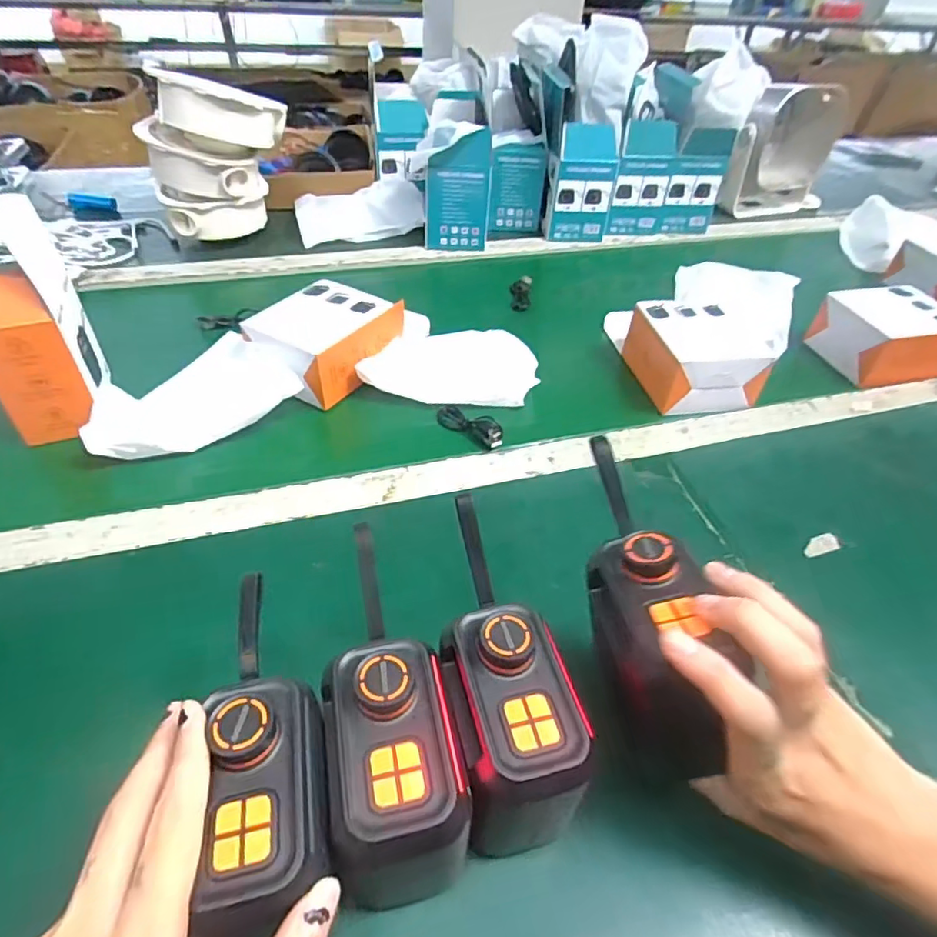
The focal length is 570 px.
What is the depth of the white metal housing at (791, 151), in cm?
93.3
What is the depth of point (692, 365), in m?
0.546
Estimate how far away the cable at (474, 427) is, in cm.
52.6
